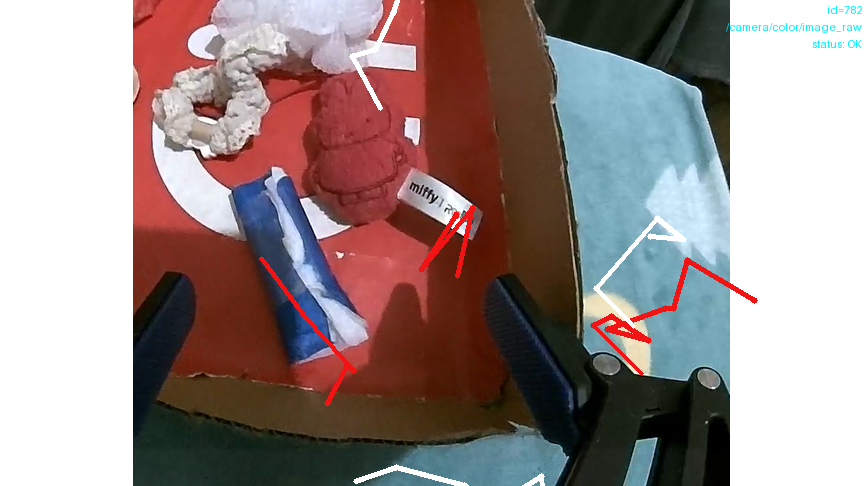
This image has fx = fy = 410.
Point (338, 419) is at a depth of 12 cm.
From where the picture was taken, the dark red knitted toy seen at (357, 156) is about 15 cm away.
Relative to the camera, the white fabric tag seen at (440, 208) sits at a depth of 15 cm.
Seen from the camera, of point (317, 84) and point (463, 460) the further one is point (317, 84).
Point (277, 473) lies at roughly 13 cm from the camera.
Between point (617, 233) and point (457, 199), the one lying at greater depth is point (617, 233).
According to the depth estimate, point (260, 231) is 15 cm from the camera.
